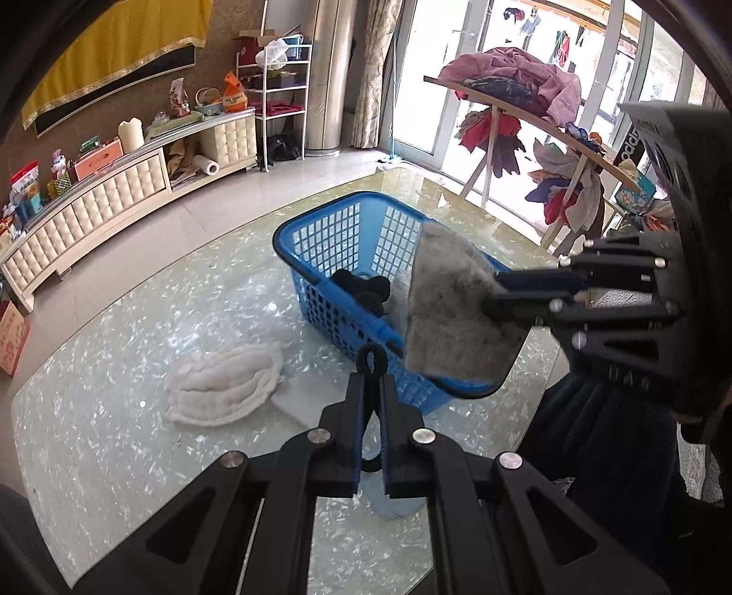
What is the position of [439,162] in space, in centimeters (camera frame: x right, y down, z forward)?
(46.3, -96.2, 164.9)

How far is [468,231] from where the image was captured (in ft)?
1.733

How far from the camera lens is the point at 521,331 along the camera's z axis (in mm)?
133

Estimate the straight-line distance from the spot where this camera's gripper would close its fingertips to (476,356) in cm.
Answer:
5.7

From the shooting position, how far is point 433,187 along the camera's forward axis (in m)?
0.639

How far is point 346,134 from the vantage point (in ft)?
5.557

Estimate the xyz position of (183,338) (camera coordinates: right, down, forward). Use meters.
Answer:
(-0.232, 0.038, 0.293)

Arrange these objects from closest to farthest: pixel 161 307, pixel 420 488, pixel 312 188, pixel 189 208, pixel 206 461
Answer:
pixel 420 488 < pixel 206 461 < pixel 161 307 < pixel 189 208 < pixel 312 188

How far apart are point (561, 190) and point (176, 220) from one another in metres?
1.513

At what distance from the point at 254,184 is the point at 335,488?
60.57 inches

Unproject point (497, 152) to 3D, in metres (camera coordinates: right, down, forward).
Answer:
(0.408, -0.496, 0.733)

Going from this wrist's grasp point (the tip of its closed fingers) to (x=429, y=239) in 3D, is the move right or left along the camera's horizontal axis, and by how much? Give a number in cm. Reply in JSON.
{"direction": "right", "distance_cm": 3.1}

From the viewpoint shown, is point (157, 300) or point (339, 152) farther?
point (339, 152)

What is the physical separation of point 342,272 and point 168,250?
1.068 meters

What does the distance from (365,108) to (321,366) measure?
5.915ft

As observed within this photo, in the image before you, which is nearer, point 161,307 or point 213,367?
point 213,367

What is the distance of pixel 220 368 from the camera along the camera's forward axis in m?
0.278

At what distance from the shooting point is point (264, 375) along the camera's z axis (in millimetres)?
284

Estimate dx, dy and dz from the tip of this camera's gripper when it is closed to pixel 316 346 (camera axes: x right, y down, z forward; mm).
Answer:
(-61, 10, 188)

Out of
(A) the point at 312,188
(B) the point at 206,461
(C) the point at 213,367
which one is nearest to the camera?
(B) the point at 206,461

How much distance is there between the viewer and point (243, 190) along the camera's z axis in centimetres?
124.6

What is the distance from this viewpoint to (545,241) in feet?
2.416

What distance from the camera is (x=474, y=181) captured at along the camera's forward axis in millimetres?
863

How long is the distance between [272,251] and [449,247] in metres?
0.337

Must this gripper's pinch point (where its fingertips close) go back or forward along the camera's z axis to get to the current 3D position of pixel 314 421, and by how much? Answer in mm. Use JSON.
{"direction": "forward", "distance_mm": 130}

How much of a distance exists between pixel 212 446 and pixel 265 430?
60 mm
